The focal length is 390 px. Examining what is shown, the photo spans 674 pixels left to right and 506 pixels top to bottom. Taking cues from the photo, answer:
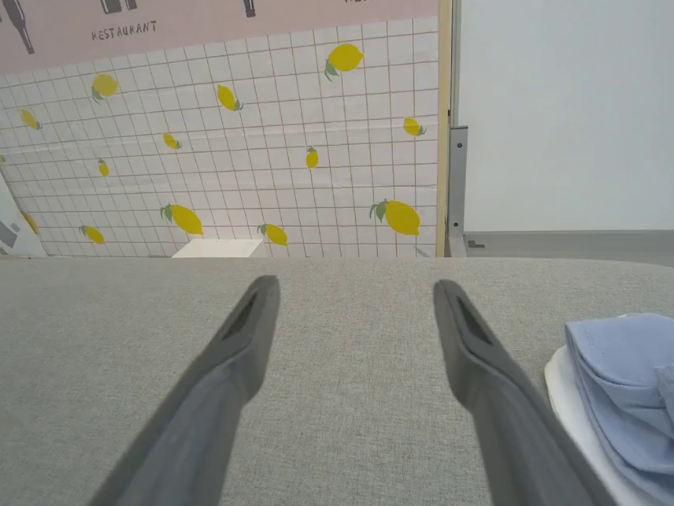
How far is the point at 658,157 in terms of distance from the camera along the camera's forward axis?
0.88 m

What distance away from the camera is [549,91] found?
0.87m

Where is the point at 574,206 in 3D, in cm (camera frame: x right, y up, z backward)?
(60.4, 11.9, -98.1)

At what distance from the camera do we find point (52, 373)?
12.91 inches

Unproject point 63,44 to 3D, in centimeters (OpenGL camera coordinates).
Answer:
(-62.2, 47.4, -86.6)

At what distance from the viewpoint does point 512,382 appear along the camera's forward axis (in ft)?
0.24

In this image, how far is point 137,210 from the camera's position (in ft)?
3.45

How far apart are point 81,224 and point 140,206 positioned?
0.23 m

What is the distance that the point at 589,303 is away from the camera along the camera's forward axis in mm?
351

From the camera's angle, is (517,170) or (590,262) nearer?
(590,262)

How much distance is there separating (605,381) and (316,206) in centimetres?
75.0

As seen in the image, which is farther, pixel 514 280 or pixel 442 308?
pixel 514 280

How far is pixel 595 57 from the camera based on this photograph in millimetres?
820

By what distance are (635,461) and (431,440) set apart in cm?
10.9

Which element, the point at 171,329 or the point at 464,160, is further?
the point at 464,160

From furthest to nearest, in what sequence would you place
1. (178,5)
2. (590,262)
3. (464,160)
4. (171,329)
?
(464,160) > (178,5) > (590,262) > (171,329)

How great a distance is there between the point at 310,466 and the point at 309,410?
0.134ft

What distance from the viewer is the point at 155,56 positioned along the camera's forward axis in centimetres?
83.4

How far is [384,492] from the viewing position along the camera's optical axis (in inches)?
8.51

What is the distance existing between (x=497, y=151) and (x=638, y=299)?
684 mm

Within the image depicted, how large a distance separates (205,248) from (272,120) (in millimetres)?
365

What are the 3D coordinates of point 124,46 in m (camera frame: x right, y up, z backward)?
(-0.464, 0.451, -0.839)

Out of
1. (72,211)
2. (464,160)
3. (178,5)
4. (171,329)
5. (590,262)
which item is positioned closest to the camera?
(171,329)
